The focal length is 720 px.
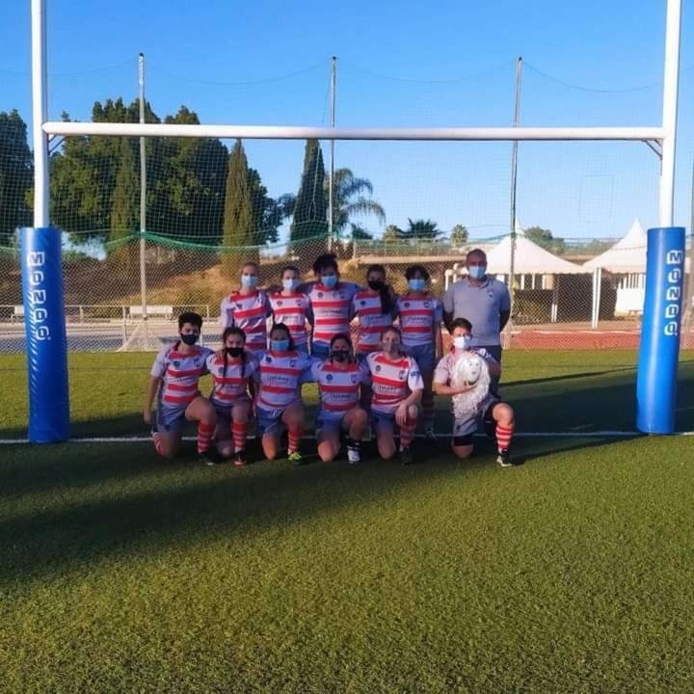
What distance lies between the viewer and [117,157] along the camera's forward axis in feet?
59.9

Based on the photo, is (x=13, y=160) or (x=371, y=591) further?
(x=13, y=160)

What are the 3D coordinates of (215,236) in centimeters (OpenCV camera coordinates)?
(-338, -284, 1842)

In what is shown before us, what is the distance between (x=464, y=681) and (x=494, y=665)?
168mm

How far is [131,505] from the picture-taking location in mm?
4562

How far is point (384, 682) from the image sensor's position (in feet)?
8.36

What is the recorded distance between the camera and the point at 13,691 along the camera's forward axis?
8.18 feet

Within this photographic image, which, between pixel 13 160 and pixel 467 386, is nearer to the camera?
pixel 467 386

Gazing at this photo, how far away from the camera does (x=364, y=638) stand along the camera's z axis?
2.86m

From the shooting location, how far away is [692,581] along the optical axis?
341cm

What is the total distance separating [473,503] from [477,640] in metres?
1.77

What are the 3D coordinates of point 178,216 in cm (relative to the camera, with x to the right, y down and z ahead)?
(-423, -329, 1802)

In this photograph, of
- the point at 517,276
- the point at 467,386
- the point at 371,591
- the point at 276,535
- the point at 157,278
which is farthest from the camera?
the point at 517,276

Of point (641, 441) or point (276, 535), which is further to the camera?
point (641, 441)

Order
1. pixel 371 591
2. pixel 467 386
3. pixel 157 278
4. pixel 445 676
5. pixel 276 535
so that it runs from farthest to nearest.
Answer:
pixel 157 278, pixel 467 386, pixel 276 535, pixel 371 591, pixel 445 676

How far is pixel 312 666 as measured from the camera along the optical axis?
2650 millimetres

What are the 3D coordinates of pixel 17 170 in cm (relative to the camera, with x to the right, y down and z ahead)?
(-791, -425, 1720)

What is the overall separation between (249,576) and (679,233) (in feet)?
16.2

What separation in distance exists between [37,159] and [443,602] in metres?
5.06

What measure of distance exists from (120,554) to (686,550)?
9.79ft

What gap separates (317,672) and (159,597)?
0.96m

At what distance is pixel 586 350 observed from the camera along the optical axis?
1555 centimetres

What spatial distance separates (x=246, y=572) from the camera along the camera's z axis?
3514 millimetres
